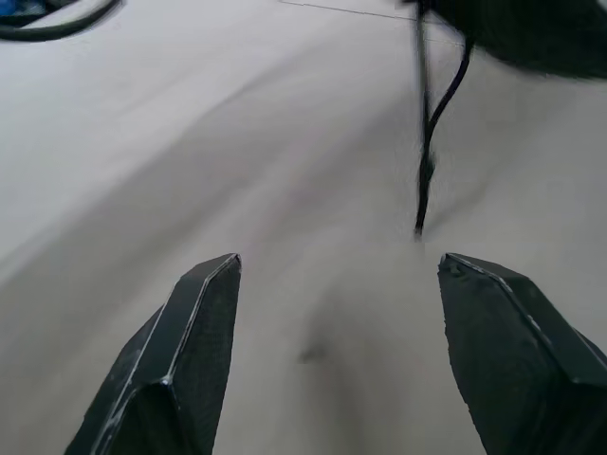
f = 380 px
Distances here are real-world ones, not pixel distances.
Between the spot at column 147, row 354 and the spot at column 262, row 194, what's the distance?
Approximately 112 millimetres.
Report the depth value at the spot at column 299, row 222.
Approximately 150 millimetres.
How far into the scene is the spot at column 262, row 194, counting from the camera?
Approximately 167 millimetres.
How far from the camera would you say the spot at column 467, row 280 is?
Approximately 84 millimetres.
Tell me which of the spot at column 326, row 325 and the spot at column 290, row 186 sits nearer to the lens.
The spot at column 326, row 325.
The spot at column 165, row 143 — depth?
Approximately 213 millimetres.
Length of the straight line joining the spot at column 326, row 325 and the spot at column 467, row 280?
Approximately 48 millimetres.
